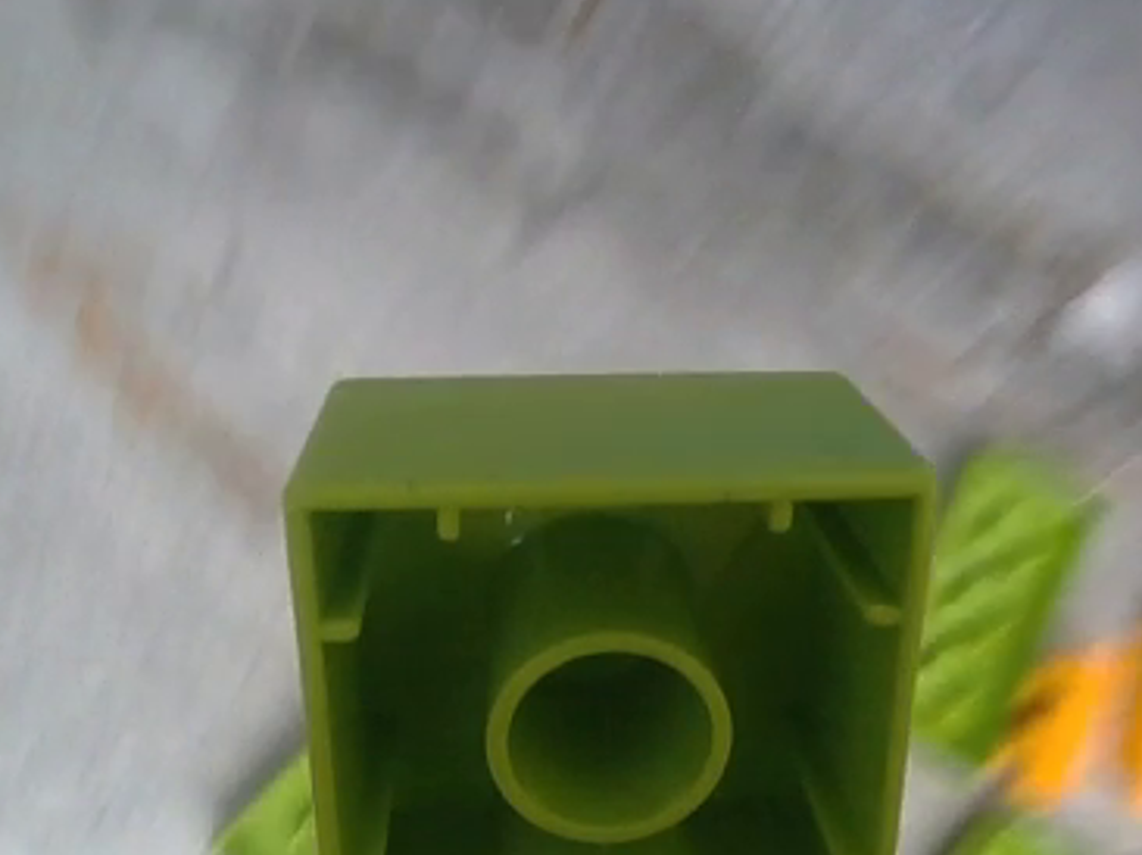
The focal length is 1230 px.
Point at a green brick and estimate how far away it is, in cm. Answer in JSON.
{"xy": [606, 606], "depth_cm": 6.6}
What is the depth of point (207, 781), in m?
0.231
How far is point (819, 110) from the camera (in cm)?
25.4
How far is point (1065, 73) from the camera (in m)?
0.267
